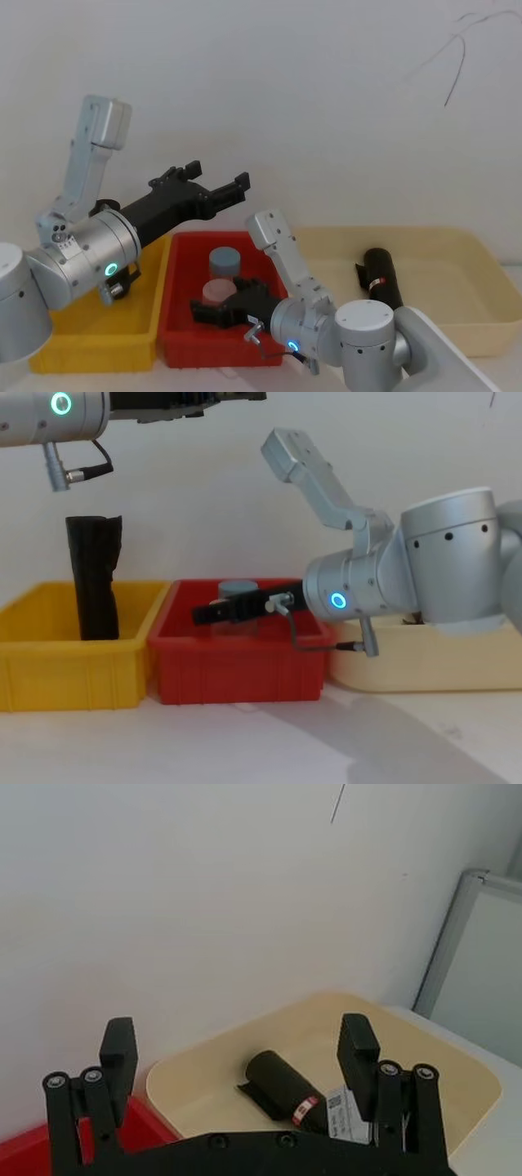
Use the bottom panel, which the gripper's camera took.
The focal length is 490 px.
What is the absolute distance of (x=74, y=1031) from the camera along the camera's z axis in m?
0.385

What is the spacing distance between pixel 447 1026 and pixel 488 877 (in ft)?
0.943

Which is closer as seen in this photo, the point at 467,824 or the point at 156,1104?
the point at 156,1104

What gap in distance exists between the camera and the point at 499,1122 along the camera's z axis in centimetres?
60.7

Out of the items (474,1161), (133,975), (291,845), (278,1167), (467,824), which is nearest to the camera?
(278,1167)

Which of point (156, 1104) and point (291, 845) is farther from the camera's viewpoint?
point (291, 845)

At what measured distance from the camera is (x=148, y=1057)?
46.5cm

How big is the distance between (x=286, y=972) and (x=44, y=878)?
0.326 meters

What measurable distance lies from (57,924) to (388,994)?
63.7 cm

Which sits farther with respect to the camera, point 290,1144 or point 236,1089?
point 236,1089

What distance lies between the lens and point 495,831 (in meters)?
0.900

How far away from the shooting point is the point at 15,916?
31.0 cm

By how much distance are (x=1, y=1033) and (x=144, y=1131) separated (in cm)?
14.8

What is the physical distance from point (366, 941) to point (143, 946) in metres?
0.395

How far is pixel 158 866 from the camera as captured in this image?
0.380 meters

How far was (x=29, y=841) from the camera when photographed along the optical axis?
29.7 cm

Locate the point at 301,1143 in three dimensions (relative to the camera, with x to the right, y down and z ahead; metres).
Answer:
(0.009, 0.038, 0.112)

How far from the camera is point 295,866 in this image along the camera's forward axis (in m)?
0.510

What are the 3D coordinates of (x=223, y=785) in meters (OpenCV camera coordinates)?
(-0.030, -0.158, 0.395)

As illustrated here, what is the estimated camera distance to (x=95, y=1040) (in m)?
0.405

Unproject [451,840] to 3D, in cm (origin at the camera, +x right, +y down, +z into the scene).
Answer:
(29.7, -21.8, 77.7)

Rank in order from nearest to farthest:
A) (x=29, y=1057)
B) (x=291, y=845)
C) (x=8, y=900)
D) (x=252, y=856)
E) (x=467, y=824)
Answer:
(x=8, y=900) → (x=29, y=1057) → (x=252, y=856) → (x=291, y=845) → (x=467, y=824)

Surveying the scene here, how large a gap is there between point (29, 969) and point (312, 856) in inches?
12.52
